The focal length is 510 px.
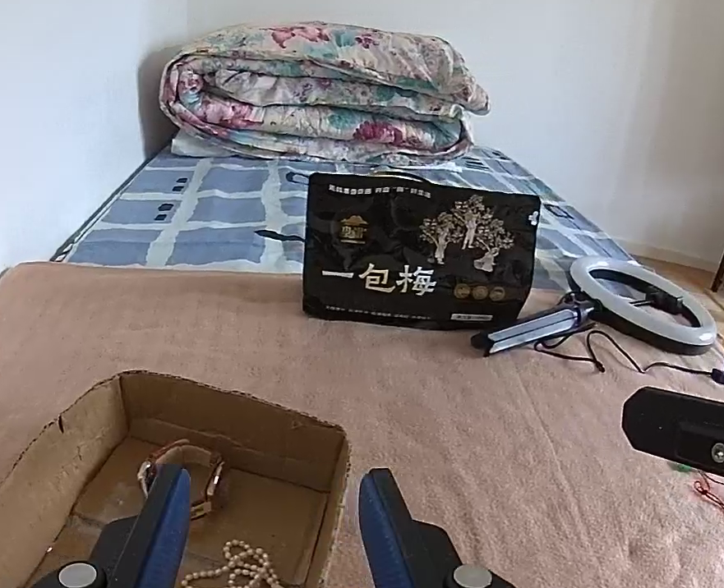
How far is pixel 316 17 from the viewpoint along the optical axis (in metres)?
1.403

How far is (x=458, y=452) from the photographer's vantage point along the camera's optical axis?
1.244ft

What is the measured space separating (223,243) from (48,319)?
279 millimetres

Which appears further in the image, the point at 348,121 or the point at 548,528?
the point at 348,121

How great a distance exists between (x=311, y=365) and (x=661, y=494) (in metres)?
0.340

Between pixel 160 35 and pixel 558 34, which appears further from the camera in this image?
pixel 558 34

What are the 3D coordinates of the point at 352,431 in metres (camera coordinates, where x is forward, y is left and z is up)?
(0.386, 0.006, -0.106)

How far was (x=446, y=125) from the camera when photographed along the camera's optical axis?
1.160 metres

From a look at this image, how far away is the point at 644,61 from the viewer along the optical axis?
1.565m

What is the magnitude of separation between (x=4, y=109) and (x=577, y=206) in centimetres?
184.2

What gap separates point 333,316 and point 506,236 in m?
0.198

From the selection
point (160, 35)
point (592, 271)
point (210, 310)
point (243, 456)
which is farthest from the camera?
point (160, 35)

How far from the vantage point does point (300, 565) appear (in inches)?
10.50

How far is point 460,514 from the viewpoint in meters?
0.326

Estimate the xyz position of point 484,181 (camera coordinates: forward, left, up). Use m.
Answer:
(1.222, -0.309, 0.280)

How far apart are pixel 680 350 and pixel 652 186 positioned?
60.69 inches

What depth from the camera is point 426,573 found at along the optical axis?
3.15 inches

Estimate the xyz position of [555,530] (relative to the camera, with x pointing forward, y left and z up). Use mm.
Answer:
(322, -148, -165)

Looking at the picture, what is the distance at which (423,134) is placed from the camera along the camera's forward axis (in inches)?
45.66

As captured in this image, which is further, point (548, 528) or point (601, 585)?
point (548, 528)

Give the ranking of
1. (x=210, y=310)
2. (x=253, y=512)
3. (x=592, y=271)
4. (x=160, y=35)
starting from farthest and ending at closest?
(x=160, y=35) > (x=592, y=271) > (x=210, y=310) > (x=253, y=512)

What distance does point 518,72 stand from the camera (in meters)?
1.559

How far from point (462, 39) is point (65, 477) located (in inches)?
64.49
